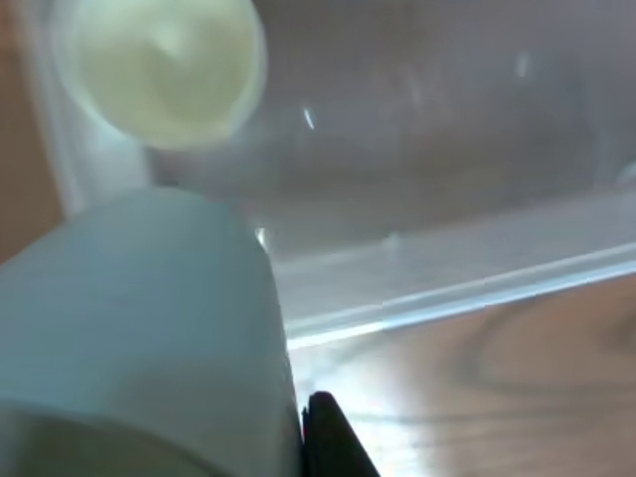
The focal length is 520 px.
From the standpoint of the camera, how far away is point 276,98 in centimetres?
27.5

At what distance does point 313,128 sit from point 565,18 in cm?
14.5

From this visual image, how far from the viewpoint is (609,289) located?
0.31 m

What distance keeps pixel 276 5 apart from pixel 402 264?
6.09 inches

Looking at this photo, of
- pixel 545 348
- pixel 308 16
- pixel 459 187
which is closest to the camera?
pixel 308 16

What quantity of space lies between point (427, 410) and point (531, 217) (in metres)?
0.13

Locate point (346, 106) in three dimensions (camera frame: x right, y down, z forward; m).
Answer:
(0.015, -0.071, 0.279)

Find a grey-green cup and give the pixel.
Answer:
(123,331)

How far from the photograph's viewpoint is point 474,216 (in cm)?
29.5

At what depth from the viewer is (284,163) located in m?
0.28

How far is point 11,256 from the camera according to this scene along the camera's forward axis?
279 mm

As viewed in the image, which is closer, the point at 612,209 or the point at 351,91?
the point at 351,91

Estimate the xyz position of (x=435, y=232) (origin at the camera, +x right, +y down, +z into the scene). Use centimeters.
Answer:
(6.5, -0.4, 29.5)

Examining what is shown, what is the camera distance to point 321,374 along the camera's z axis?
0.30m

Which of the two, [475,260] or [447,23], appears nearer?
[447,23]

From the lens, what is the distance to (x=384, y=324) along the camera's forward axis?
302mm

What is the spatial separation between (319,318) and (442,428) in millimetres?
102

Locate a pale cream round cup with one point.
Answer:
[161,47]

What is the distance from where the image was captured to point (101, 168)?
0.28 m
